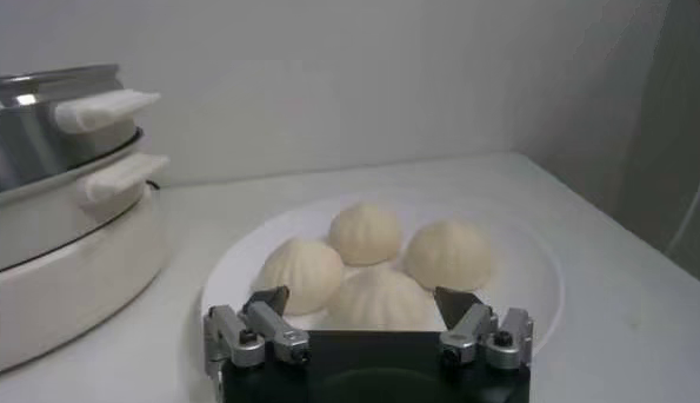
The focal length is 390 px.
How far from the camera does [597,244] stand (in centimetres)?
42.7

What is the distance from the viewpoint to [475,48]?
566 millimetres

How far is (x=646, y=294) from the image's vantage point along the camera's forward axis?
1.155 ft

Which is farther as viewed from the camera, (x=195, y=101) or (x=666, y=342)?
(x=195, y=101)

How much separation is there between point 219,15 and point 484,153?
453mm

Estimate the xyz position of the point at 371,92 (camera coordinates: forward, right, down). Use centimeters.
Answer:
(59.3, 3.2, -16.7)

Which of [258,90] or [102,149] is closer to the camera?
[102,149]

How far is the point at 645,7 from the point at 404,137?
370mm

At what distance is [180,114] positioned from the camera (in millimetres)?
563

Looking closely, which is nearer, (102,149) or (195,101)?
(102,149)

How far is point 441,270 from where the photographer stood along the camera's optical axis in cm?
33.0

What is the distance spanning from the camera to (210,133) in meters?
0.580

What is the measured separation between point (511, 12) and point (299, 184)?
39.3 centimetres

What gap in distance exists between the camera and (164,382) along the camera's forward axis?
0.930 feet

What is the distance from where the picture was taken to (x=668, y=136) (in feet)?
2.015

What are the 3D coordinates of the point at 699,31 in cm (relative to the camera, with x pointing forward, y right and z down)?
(54.6, 48.9, -23.8)

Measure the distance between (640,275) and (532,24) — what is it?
1.206ft

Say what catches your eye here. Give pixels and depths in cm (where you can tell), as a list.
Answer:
- steamer [22, 138]
- white plate [240, 258]: 37.8 cm
